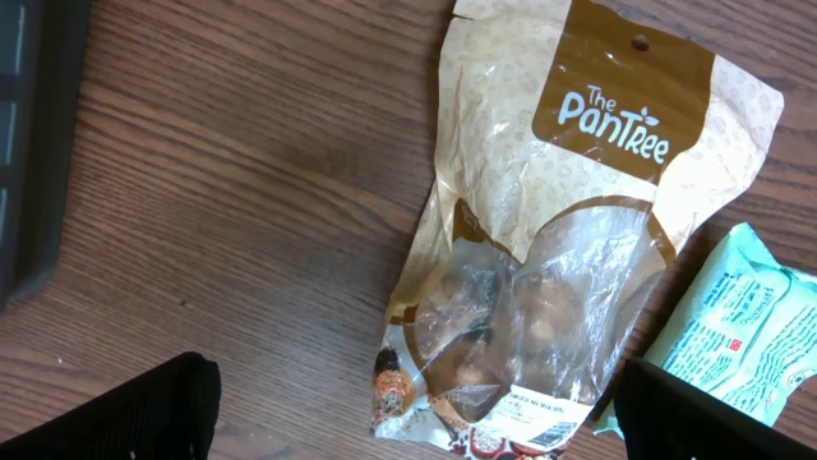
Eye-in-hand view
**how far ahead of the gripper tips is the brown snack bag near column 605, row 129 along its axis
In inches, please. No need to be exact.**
4 in.

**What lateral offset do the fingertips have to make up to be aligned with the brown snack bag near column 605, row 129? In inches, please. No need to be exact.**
Right by 3 in.

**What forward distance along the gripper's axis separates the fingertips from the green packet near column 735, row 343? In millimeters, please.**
79 mm.

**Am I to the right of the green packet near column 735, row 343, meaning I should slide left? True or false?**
False.

